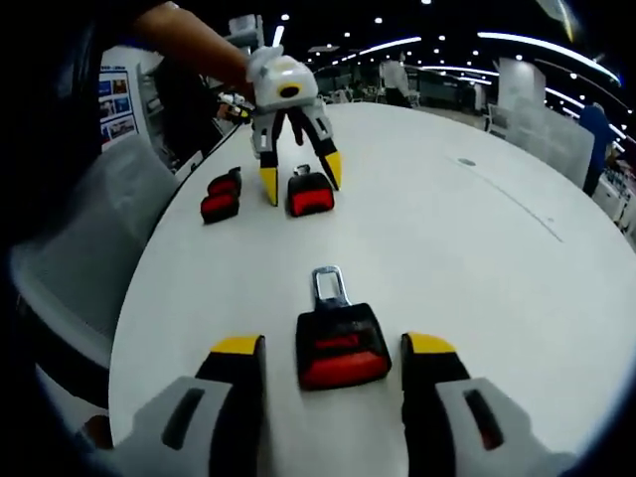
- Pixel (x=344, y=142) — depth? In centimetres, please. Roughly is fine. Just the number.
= 46
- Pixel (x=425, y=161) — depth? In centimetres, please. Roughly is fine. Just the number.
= 34
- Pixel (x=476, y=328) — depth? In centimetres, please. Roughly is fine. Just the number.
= 11
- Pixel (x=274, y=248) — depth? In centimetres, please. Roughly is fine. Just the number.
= 20
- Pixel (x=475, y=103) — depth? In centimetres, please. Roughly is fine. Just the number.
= 350
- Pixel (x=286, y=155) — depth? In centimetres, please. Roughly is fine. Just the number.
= 42
